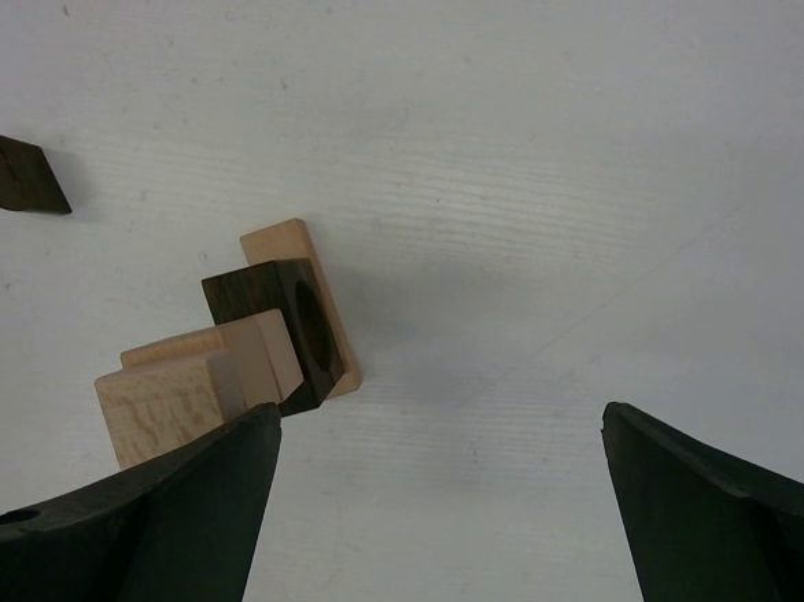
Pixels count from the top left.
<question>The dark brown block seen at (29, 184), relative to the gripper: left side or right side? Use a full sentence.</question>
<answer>With respect to the fingers, the dark brown block seen at (29, 184) is located on the left.</answer>
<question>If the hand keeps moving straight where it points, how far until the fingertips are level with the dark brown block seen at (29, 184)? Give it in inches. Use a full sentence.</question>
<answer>In the pointing direction, the distance still to close between the jaws and the dark brown block seen at (29, 184) is 5.0 in.</answer>
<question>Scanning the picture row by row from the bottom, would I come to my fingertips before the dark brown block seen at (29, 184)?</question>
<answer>Yes.</answer>
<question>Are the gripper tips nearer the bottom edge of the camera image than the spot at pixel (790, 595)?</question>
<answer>No.</answer>
